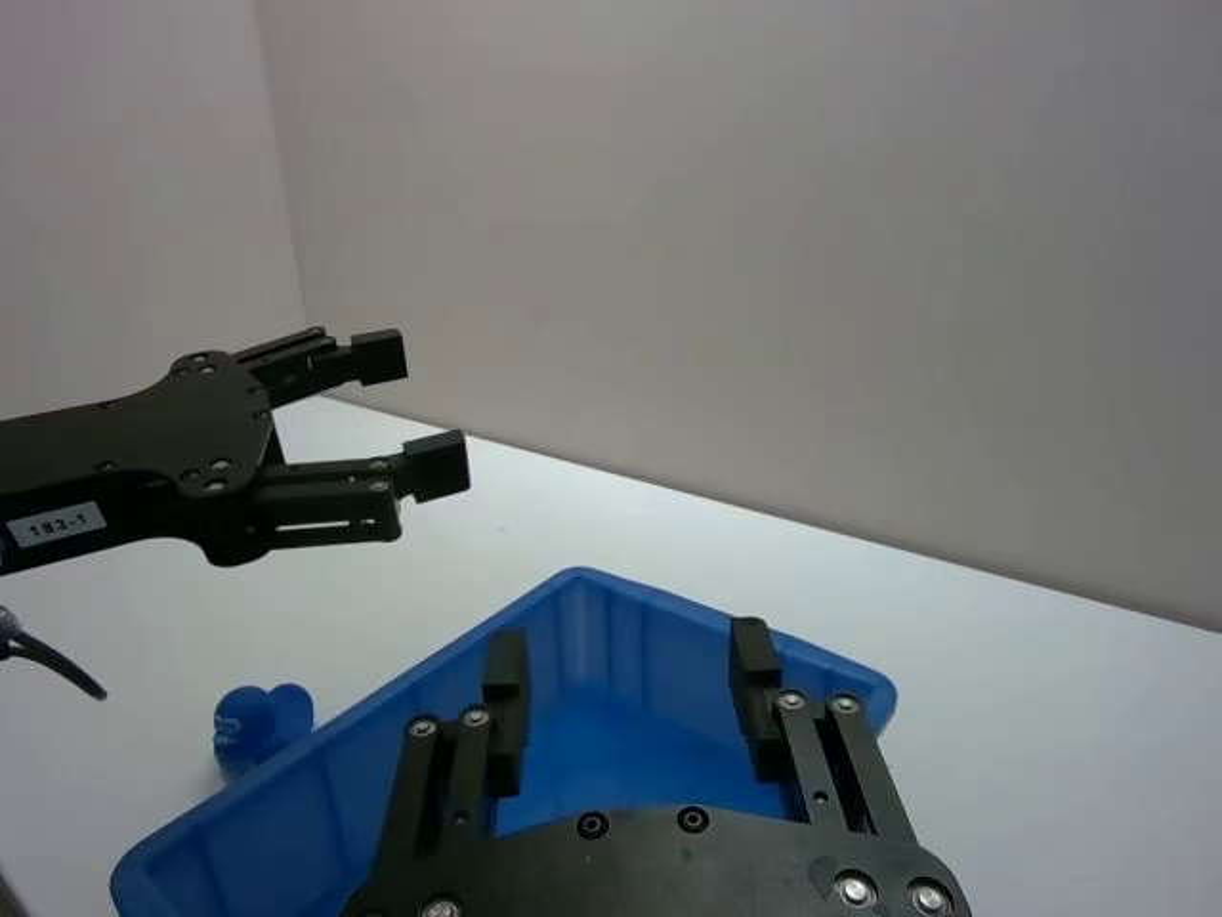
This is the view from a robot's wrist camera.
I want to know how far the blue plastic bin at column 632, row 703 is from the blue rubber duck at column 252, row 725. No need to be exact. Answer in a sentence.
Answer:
Measured in 3D, the distance from the blue plastic bin at column 632, row 703 to the blue rubber duck at column 252, row 725 is 19 centimeters.
